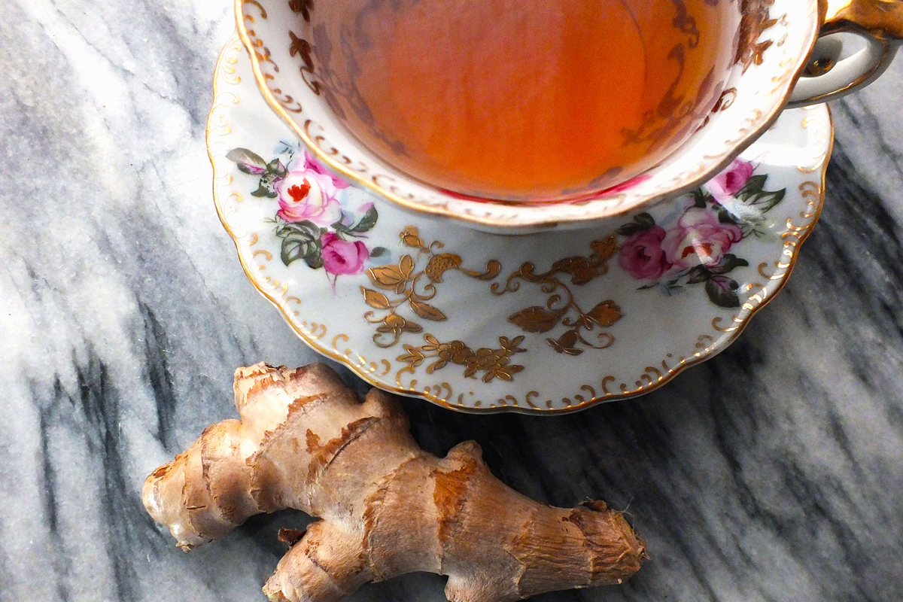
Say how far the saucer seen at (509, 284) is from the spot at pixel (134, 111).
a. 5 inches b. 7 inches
a
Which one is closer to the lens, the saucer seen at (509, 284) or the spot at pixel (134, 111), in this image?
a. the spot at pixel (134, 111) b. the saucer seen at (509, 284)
b
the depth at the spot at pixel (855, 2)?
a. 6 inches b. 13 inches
a
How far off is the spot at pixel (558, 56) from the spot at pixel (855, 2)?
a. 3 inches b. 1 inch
a
